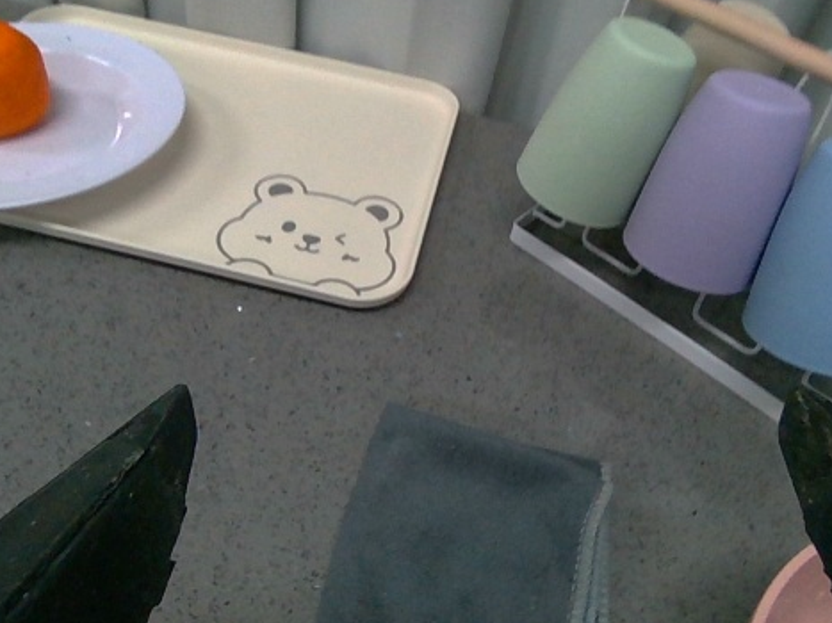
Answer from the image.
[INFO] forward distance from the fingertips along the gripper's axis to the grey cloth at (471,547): 0.14 metres
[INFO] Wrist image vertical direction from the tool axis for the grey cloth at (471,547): down
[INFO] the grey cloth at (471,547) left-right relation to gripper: right
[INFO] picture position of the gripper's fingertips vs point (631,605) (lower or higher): higher
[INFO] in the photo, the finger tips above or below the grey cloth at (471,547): above
